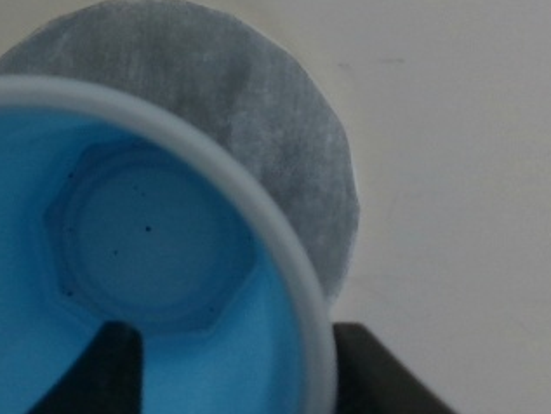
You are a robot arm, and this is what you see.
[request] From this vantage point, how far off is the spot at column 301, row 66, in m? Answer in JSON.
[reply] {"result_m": 0.161}
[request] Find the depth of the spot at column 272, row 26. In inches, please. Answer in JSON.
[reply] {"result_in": 6.3}
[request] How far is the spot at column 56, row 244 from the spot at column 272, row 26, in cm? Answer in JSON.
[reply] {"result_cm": 6.2}
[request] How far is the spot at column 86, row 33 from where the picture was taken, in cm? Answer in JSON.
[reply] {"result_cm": 15.9}
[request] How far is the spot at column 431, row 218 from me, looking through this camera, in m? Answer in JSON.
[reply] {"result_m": 0.170}
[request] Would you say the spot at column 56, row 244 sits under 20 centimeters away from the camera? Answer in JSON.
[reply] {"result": true}
